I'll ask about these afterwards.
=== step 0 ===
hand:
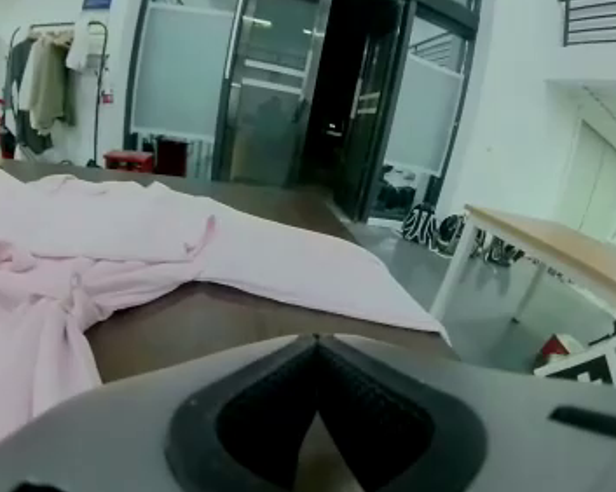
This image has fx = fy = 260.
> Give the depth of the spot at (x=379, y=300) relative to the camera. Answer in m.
Estimated at 0.30 m.
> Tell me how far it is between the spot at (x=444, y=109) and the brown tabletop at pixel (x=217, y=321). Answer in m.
I get 3.26 m.
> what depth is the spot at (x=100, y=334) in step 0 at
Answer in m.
About 0.17 m from the camera.
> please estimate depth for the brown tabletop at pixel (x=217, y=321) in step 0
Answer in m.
Roughly 0.23 m.
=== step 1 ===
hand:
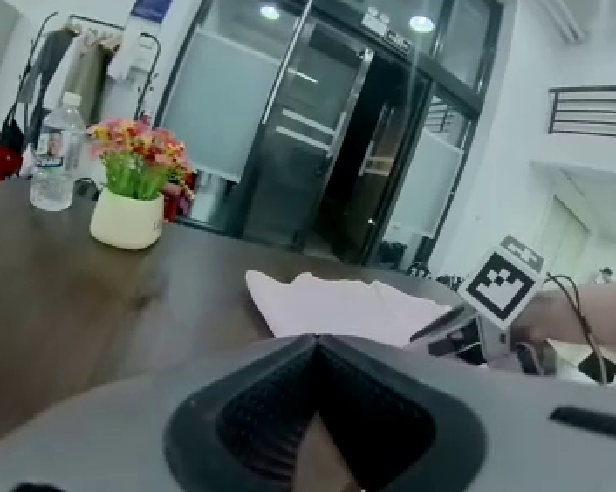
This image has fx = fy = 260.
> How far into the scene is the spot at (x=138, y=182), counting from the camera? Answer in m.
It's about 0.34 m away.
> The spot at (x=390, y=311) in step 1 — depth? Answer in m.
Around 0.49 m.
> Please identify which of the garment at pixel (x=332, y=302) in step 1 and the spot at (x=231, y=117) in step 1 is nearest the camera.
The garment at pixel (x=332, y=302) in step 1 is nearer.
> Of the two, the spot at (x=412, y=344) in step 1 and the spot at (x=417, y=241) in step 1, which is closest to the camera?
That's the spot at (x=412, y=344) in step 1.
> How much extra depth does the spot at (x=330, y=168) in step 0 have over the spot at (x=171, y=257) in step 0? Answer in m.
I'd say 2.88 m.
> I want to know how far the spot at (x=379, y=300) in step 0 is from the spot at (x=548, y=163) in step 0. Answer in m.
Around 4.24 m, point to point.
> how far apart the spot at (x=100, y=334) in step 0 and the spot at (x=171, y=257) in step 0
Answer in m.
Straight line: 0.11 m.
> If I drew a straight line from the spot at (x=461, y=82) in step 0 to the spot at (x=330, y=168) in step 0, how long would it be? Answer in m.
They're about 1.89 m apart.
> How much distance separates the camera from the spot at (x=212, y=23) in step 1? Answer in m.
The spot at (x=212, y=23) in step 1 sits about 1.80 m away.
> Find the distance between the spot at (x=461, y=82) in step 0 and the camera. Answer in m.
Close to 2.41 m.
